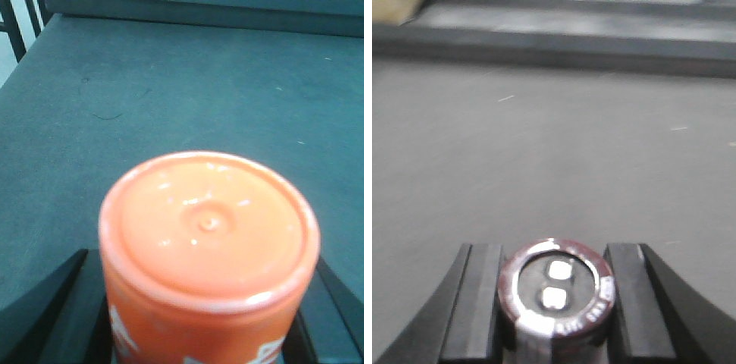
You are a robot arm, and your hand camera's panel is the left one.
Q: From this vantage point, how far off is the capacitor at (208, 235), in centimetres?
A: 8.4cm
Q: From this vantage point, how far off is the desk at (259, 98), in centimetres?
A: 52.8cm
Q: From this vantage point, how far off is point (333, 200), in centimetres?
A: 41.5cm
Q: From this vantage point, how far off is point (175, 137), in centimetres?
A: 47.3cm
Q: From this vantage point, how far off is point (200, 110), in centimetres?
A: 50.9cm
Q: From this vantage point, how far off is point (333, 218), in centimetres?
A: 40.0cm
